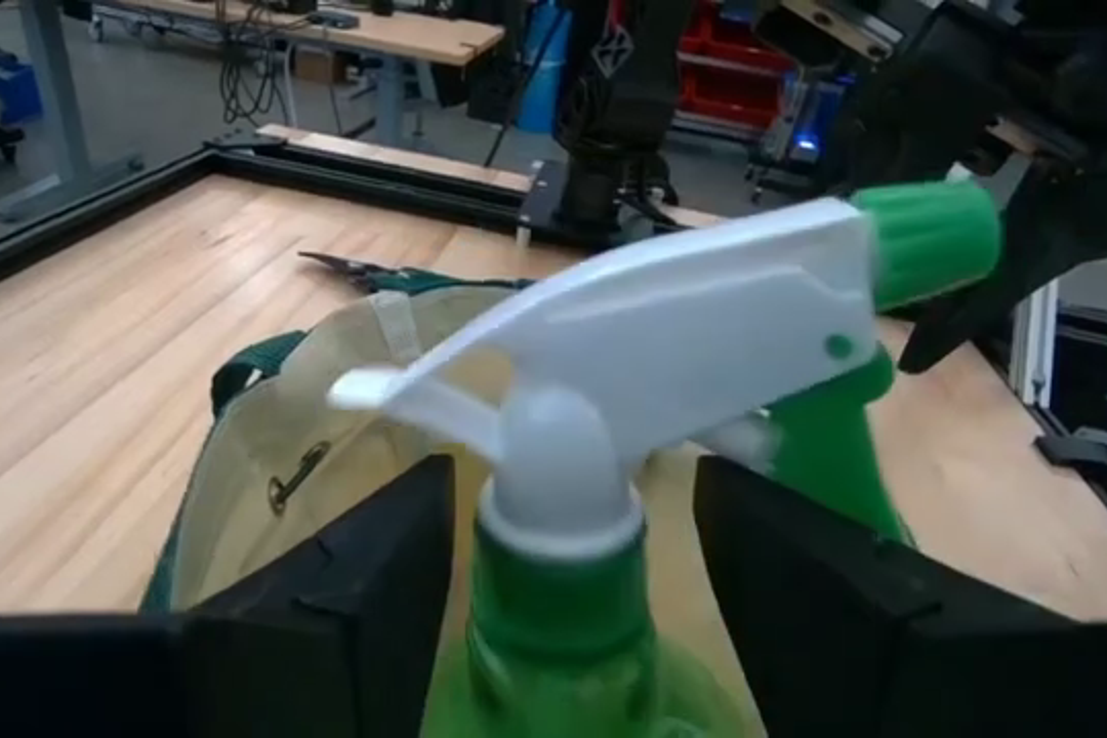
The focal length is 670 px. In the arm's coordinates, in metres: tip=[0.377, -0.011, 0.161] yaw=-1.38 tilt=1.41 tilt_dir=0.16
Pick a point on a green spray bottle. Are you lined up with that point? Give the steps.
Green spray bottle: at (704, 329)
Going straight down, the gripper lands at: (581, 491)
Gap right in the image ≈ 0.008 m
Gap up in the image ≈ -0.005 m (as if seen from straight overhead; perspective puts the point's pixel above the landing spot)
Image right, in the arm's axes = (cos(yaw), sin(yaw)) = (cos(-1.38), sin(-1.38)) = (0.190, -0.982)
Image up, in the arm's axes = (-sin(yaw), cos(yaw)) = (0.982, 0.190)
Move = gap right · image right + gap up · image up = 0.008 · (0.190, -0.982) + (-0.005) · (0.982, 0.190) = (-0.003, -0.009) m
Goal = tip + move = (0.377, -0.011) + (-0.003, -0.009) = (0.374, -0.020) m
Distance to move = √((-0.003)² + (-0.009)²) = 0.009 m
Lined up (within 0.02 m)? 0.009 < 0.02, so yes
